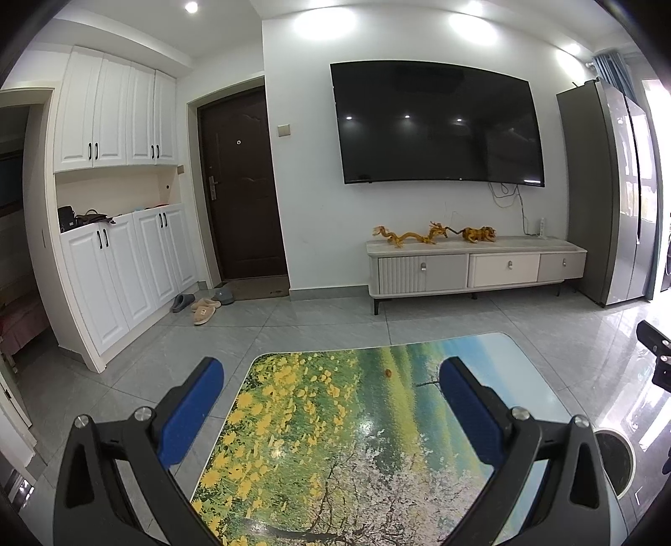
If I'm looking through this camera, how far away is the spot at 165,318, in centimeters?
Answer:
Maybe 189.4 centimeters.
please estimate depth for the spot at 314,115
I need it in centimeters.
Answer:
Approximately 151.5 centimeters.
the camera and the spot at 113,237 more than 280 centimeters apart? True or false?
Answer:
false
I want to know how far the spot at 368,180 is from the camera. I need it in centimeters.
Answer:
Close to 157.2 centimeters.
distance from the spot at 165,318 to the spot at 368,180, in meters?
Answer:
Around 1.980 meters.
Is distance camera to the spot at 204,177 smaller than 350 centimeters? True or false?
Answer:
true
